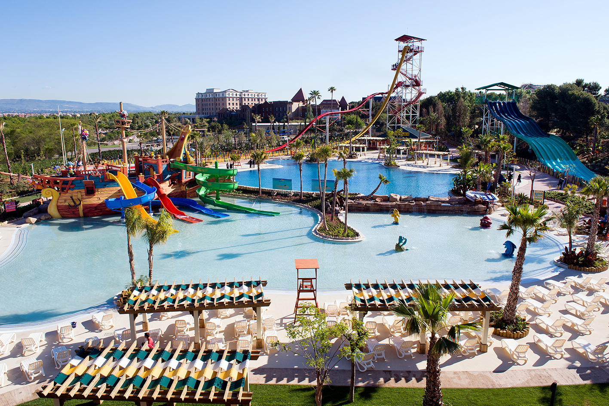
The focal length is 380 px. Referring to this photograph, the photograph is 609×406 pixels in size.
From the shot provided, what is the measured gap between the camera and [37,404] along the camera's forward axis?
878cm

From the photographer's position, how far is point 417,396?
353 inches

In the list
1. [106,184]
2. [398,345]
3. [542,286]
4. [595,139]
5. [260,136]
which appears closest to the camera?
[398,345]

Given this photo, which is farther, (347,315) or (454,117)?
(454,117)

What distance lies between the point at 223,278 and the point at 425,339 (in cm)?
884

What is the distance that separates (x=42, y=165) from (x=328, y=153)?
3873cm

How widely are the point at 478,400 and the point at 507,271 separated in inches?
380

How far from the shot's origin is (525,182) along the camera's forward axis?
3562 cm

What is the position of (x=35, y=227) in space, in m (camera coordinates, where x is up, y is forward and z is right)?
(-1.58, 24.11, -17.18)

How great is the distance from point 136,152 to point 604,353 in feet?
194

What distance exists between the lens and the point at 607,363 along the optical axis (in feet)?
33.5

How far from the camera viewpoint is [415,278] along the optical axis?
1608 centimetres

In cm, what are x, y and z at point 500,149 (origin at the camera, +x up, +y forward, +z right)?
(437, 3102, 1616)

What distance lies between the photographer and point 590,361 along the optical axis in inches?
406

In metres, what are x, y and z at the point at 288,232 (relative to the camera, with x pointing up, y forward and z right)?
(-1.81, 22.80, -0.96)

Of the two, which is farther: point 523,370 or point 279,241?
point 279,241

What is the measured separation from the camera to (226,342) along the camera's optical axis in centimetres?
1140

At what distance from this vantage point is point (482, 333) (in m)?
10.9

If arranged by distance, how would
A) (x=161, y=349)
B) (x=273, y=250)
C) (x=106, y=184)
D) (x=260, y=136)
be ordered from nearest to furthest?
(x=161, y=349)
(x=273, y=250)
(x=106, y=184)
(x=260, y=136)

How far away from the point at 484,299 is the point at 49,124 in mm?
64970

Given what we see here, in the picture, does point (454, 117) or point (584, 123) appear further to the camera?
point (454, 117)

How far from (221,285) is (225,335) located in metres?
1.54

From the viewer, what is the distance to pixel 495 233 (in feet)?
74.1
